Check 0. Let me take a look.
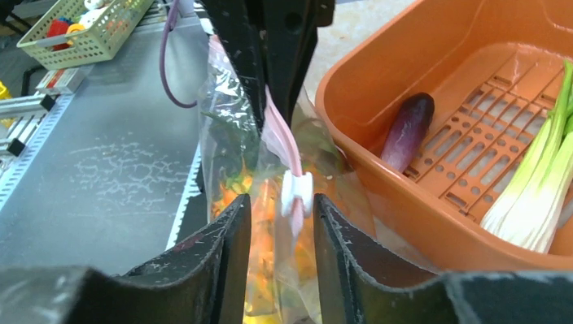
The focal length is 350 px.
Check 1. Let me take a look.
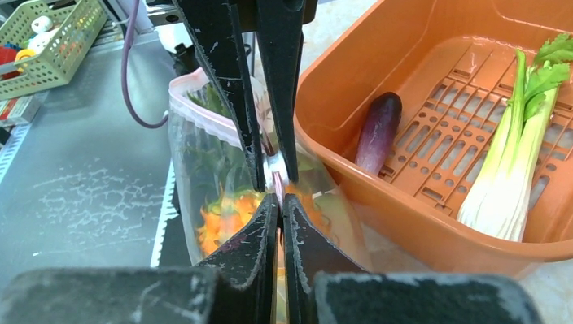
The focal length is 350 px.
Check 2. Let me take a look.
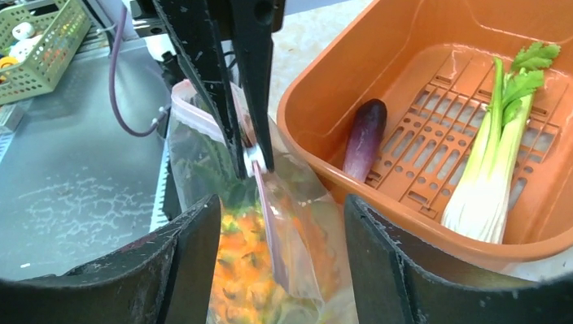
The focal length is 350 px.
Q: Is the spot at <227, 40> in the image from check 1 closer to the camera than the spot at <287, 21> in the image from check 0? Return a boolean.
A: true
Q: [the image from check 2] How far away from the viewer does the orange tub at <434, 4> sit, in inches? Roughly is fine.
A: 20 inches
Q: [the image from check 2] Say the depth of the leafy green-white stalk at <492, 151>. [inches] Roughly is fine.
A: 16 inches
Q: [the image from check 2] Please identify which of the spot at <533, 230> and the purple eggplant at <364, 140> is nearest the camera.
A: the spot at <533, 230>
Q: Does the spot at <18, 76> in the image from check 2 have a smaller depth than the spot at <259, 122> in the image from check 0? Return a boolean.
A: false
